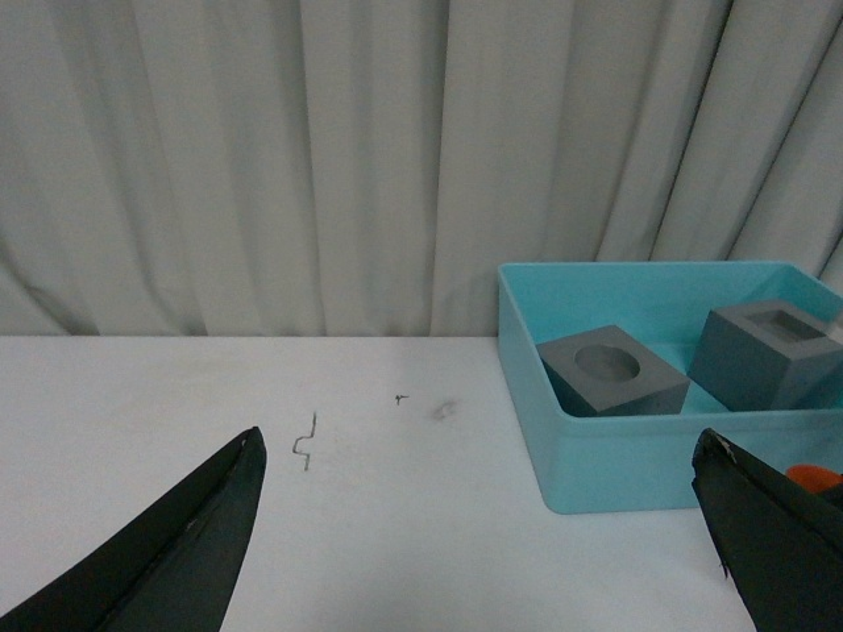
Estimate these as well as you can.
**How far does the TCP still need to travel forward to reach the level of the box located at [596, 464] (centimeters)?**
18.8cm more.

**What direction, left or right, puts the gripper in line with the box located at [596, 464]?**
Right, that's it.

